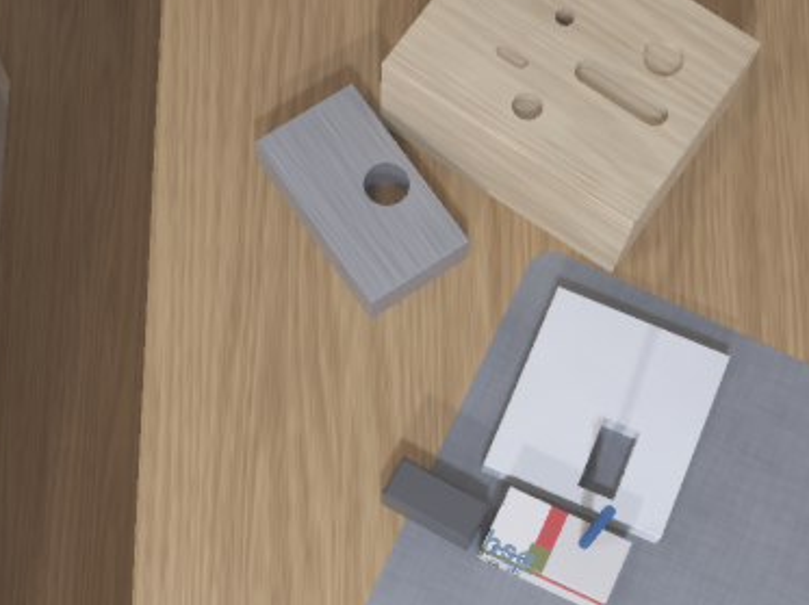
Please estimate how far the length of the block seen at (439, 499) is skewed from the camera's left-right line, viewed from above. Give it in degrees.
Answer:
approximately 29°
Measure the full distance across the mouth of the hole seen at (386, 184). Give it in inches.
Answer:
approximately 1 in
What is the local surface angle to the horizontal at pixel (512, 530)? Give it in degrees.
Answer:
approximately 0°
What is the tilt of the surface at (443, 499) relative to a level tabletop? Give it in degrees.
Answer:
approximately 0°
